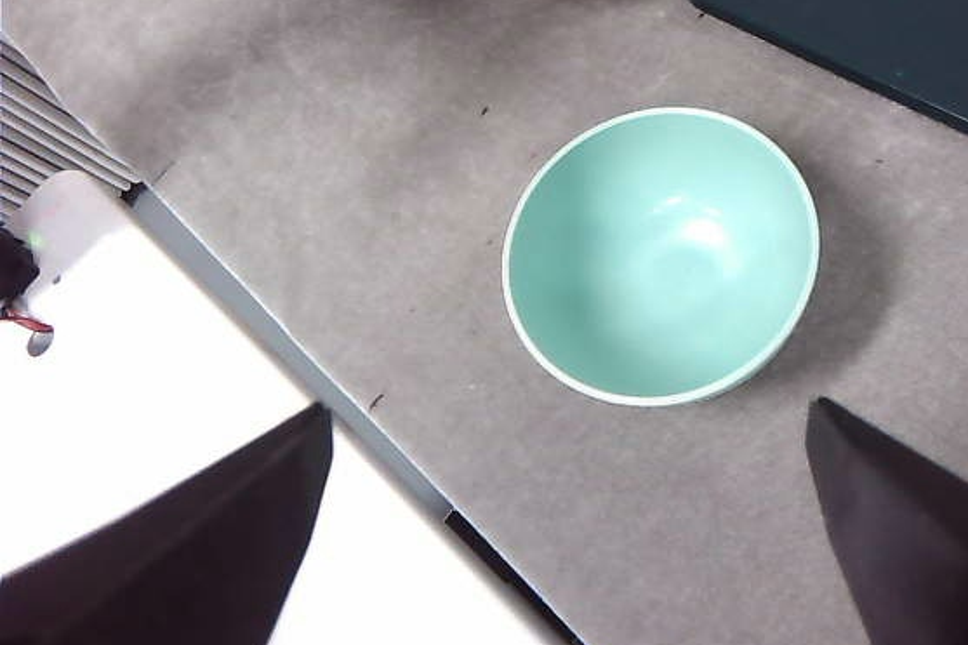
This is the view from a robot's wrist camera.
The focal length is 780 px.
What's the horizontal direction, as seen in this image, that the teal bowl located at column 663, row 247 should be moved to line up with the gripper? left
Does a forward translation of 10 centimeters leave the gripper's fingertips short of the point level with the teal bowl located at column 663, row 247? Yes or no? yes
